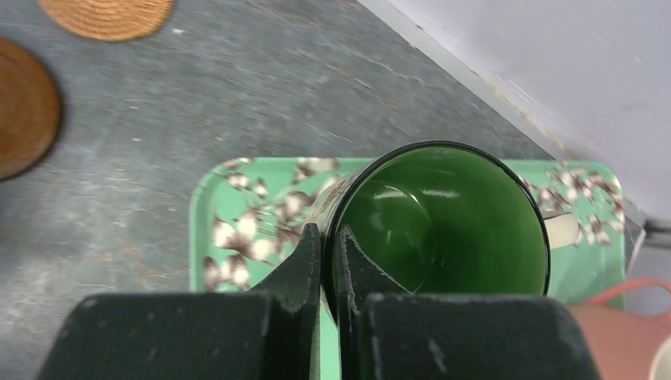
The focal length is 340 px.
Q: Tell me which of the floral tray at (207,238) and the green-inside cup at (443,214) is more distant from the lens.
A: The floral tray
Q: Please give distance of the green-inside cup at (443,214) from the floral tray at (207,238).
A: Roughly 19.2 cm
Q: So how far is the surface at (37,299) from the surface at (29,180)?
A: Roughly 9.1 cm
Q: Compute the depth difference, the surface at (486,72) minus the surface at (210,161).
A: Roughly 6.9 cm
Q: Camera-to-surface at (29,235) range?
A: Roughly 25.6 cm
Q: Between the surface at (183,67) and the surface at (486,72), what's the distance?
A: Roughly 29.6 cm
